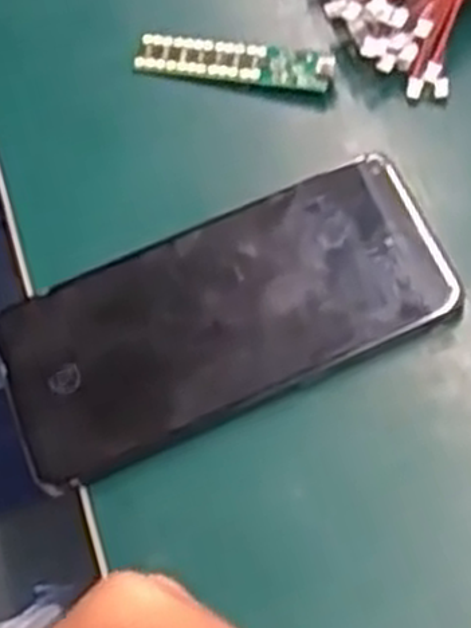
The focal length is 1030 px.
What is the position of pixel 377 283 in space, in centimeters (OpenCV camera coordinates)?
(5.0, -1.1, 35.9)

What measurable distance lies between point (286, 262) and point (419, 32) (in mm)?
107

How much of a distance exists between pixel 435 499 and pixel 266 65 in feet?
0.59

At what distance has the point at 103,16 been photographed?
435 mm

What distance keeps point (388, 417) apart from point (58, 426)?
111 millimetres

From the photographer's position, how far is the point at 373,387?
35.6 cm

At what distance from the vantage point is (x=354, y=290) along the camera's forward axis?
1.178ft

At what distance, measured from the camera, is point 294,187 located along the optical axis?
38.1 centimetres

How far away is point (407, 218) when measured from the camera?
367 millimetres

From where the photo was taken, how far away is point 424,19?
38.7 cm

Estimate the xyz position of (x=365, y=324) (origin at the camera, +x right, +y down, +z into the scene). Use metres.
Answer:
(0.045, 0.003, 0.355)

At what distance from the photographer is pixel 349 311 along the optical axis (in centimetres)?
35.7

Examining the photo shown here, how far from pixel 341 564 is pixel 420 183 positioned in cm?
14.0

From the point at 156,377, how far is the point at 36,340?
0.04m

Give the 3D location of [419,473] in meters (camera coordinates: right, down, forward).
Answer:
(0.061, 0.052, 0.343)

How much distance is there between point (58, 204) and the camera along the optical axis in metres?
0.41

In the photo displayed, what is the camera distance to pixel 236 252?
1.220ft

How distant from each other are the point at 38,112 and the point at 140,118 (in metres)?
0.04
